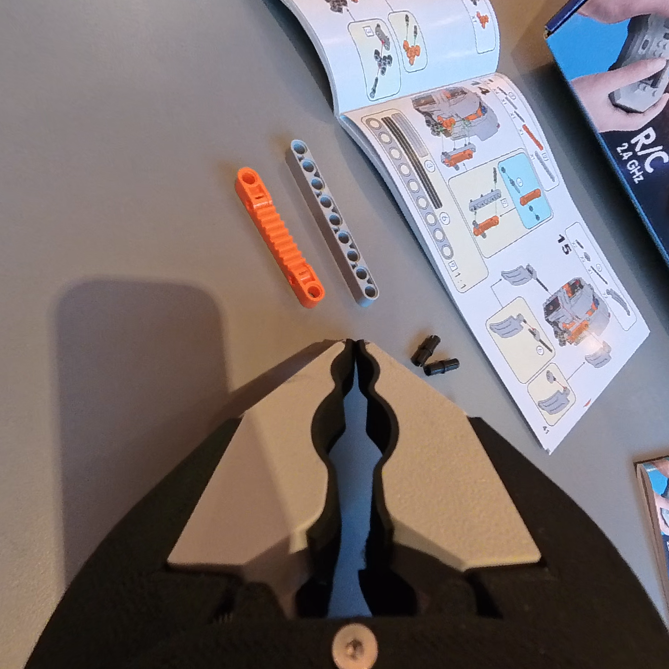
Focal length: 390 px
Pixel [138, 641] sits 5.2 cm from the camera.
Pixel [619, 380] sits 20.9 cm from the camera.
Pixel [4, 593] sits 9.8 cm from the camera.
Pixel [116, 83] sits 15.6 cm from the camera.
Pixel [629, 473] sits 19.0 cm from the camera.
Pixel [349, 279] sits 16.2 cm from the camera.
